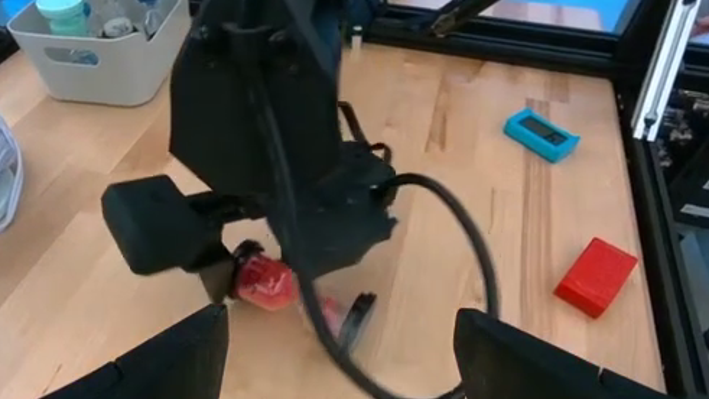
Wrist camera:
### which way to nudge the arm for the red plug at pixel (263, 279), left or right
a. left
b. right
a

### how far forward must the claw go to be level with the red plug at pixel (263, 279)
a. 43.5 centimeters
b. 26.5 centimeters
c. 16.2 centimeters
c

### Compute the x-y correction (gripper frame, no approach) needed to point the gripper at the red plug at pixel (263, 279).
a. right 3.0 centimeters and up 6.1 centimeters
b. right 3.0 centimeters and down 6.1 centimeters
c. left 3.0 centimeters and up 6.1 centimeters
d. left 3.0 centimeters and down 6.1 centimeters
d

